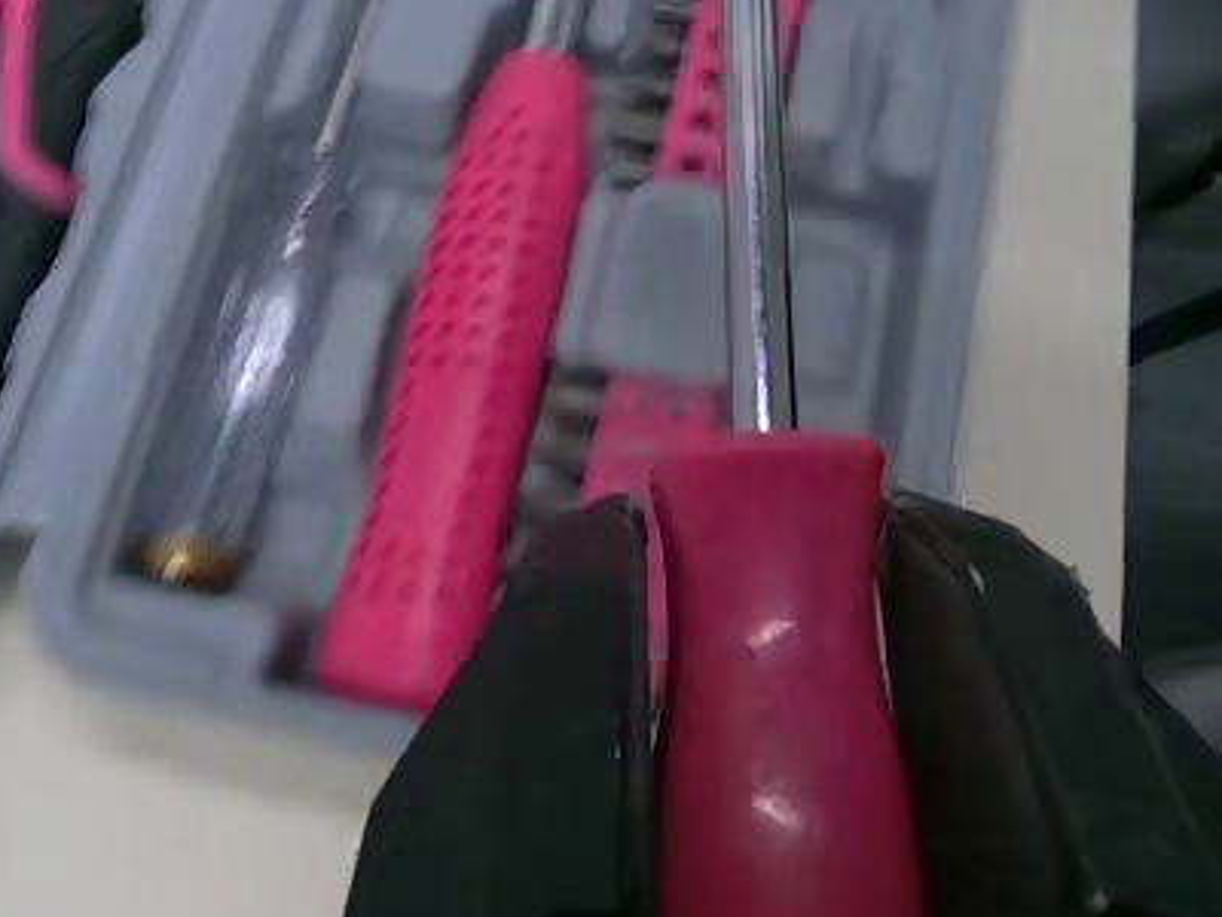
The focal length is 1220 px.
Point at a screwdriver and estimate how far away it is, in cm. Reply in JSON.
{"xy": [420, 582], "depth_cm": 17.0}
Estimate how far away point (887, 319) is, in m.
0.20
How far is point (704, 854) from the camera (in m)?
0.08
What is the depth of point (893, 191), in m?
0.20
